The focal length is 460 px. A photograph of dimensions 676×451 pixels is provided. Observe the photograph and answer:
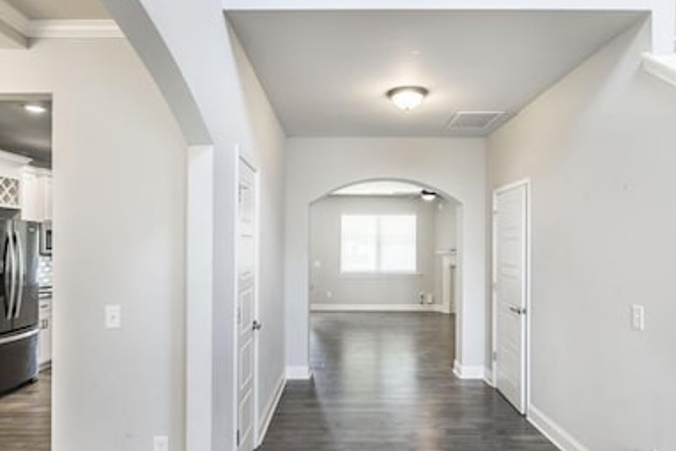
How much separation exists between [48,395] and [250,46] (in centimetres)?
390

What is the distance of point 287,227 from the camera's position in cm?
524

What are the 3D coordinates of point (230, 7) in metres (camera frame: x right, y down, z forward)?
(-0.57, -1.17, 2.55)

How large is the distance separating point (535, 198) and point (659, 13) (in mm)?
1663

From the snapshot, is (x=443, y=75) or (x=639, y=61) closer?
(x=639, y=61)

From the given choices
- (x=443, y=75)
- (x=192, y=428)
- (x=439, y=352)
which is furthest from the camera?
(x=439, y=352)

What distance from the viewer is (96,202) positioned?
2625 mm

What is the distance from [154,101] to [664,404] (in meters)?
3.15

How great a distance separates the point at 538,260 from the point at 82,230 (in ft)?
10.9

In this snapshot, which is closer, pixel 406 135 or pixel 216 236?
pixel 216 236

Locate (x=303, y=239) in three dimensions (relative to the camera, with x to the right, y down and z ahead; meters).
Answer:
(-0.38, 0.17, 5.24)

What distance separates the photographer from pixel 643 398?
2386 millimetres

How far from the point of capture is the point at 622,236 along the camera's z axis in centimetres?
264

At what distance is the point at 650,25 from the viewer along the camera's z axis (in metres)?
2.45

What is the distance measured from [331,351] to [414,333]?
1.95 metres

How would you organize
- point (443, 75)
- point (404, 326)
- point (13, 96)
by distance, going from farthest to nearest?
point (404, 326) → point (443, 75) → point (13, 96)

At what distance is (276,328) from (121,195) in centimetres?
225

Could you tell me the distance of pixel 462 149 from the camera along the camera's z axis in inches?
207

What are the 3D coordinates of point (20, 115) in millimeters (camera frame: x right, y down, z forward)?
(-2615, -897, 3920)

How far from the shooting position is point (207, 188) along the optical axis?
227 centimetres

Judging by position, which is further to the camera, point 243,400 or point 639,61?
point 243,400

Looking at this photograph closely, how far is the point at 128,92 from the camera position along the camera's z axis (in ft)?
8.71

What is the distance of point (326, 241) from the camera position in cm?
1102
